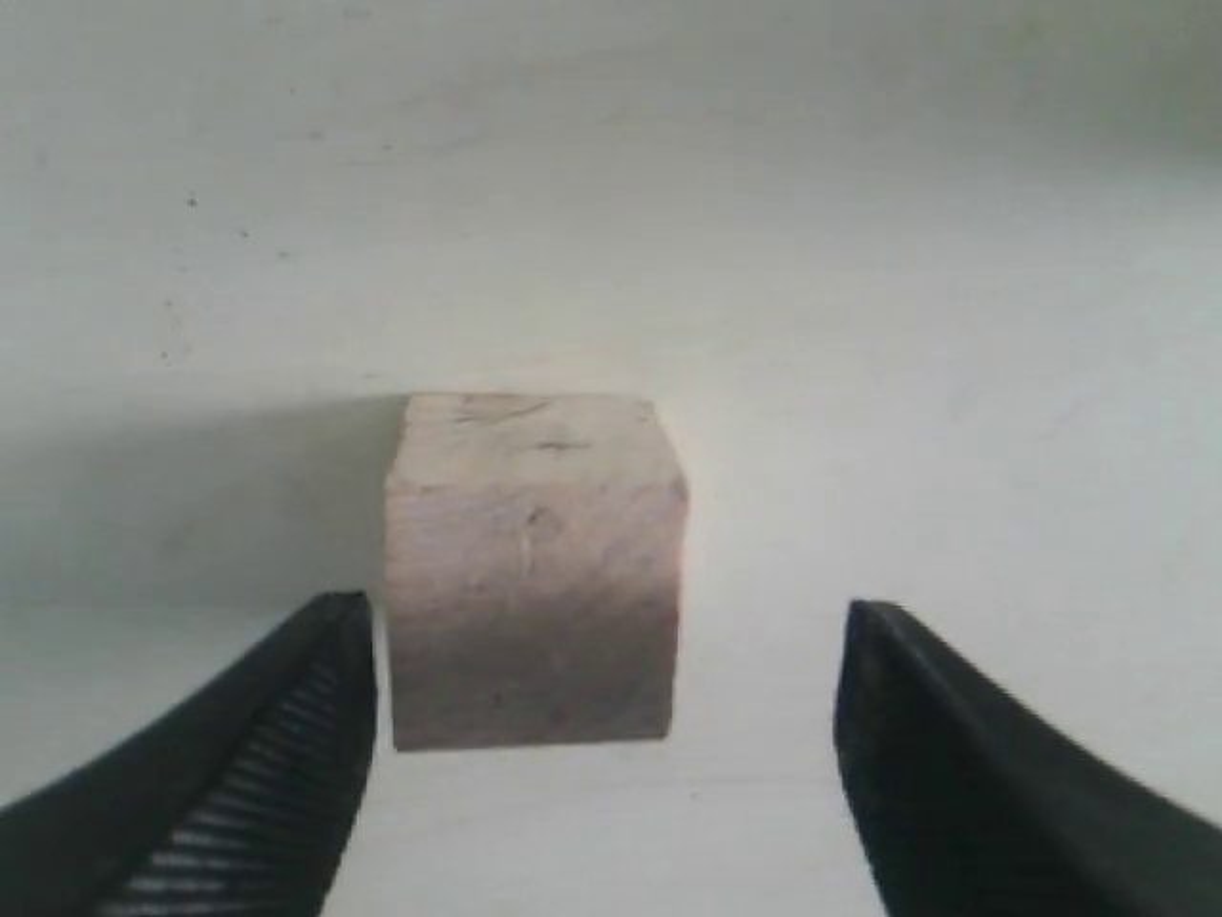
Prompt: To grasp the small wood cube at (537, 570), what opening width is needed (cm)? Number only.
Response: 3.7

Prompt: please estimate depth for the small wood cube at (537, 570)
In cm, please. Number only.
Response: 11.9

Prompt: Measure longest side of the small wood cube at (537, 570). In cm, please. Number only.
Response: 5.3

